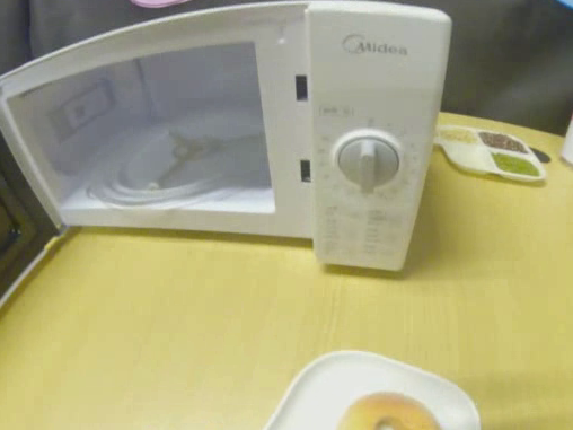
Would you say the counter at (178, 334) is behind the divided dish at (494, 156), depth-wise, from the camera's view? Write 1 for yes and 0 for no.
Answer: 0
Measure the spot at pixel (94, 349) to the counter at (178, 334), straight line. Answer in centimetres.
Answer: 8.7
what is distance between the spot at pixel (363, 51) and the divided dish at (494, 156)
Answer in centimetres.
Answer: 37.8
